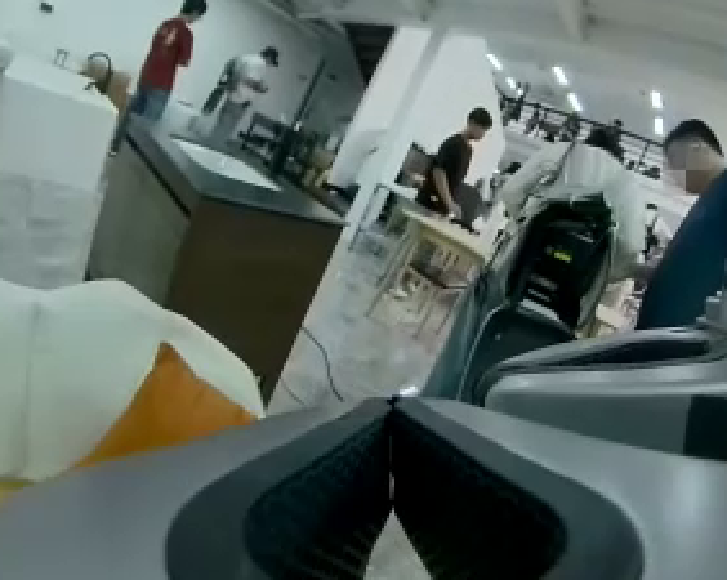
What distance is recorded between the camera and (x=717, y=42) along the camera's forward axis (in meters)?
1.87

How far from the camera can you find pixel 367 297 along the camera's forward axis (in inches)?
116.47

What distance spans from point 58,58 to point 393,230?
4.17 meters

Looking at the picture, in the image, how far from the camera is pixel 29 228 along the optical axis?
161.9cm

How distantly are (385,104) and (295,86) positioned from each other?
66.30 inches

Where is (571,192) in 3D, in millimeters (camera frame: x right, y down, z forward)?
(636, -280, 1067)

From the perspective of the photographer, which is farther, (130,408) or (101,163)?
(101,163)

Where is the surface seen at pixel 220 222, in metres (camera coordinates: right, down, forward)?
(-0.331, -0.146, 0.867)

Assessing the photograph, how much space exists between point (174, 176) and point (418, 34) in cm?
430.0

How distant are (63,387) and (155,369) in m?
0.26

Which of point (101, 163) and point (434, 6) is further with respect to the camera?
point (434, 6)

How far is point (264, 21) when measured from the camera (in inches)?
179.89

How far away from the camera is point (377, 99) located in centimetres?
430.0

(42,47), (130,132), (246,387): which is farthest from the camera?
(42,47)

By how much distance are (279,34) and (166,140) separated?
483.4 cm

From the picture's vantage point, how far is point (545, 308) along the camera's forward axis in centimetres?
118.3

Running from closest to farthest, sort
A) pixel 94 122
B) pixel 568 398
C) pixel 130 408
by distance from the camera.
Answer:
pixel 568 398 < pixel 130 408 < pixel 94 122

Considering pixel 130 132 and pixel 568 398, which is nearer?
pixel 568 398

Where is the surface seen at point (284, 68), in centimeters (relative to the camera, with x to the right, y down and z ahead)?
(-119.0, -314.2, 496.4)

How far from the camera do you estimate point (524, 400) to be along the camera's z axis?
0.353 ft

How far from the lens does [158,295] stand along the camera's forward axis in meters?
0.90

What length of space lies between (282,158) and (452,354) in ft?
3.21

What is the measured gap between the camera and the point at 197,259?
0.88 m
